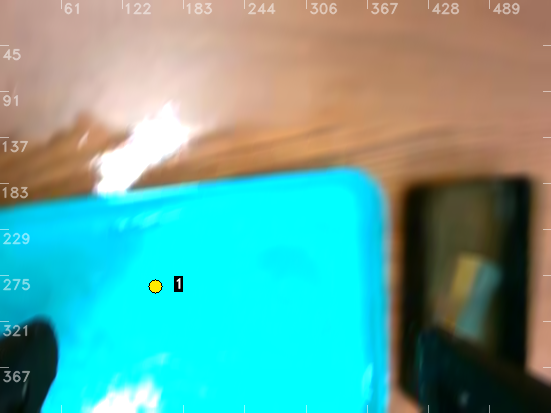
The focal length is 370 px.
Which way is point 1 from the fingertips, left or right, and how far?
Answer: Left: 0.067 metres.
